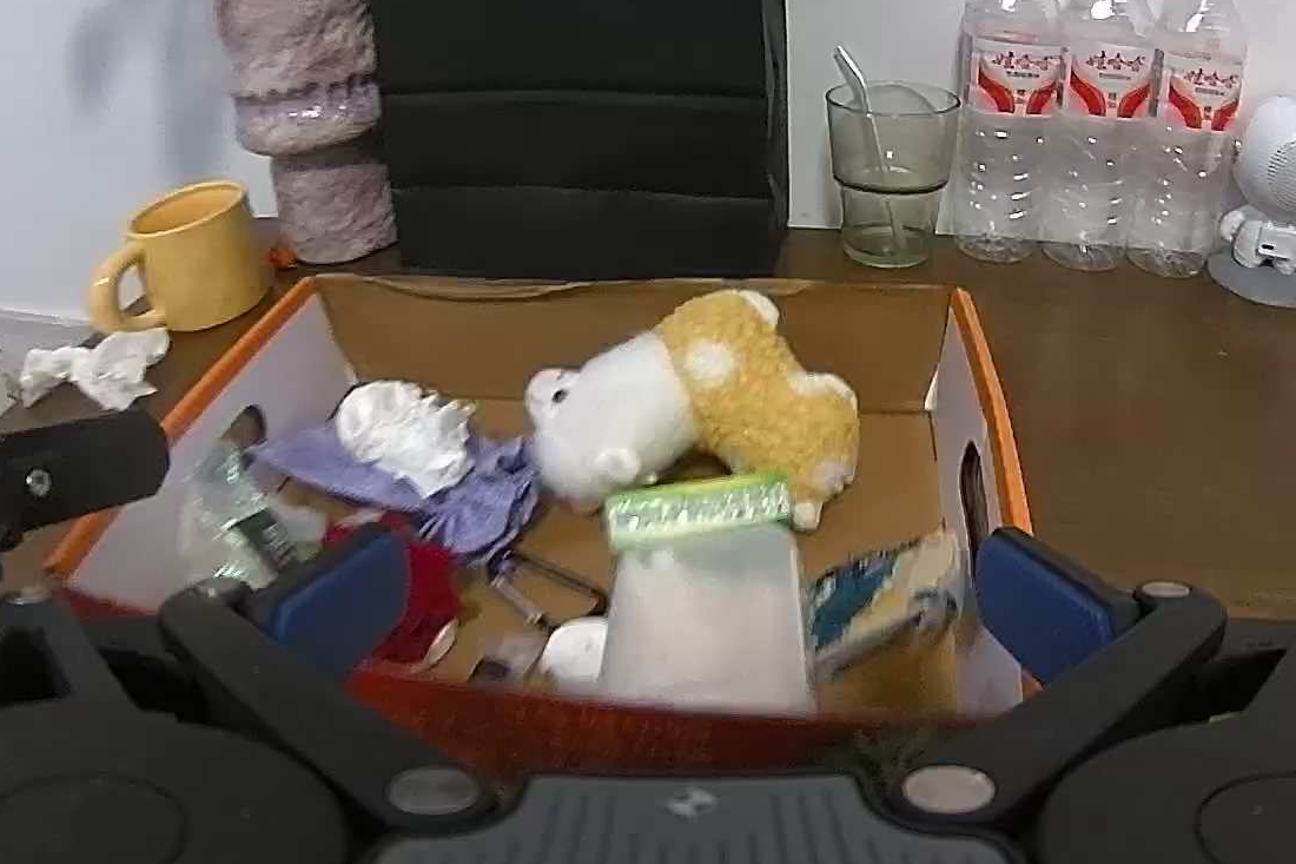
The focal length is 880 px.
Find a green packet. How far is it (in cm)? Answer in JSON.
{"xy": [694, 496], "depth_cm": 30.9}
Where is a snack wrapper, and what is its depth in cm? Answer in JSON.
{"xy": [883, 597], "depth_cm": 28.0}
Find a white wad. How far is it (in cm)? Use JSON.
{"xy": [399, 420], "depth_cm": 35.4}
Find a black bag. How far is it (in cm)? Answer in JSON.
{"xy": [576, 7], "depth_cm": 48.5}
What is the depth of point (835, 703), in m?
0.26
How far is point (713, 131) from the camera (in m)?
0.50
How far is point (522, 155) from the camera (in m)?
0.54
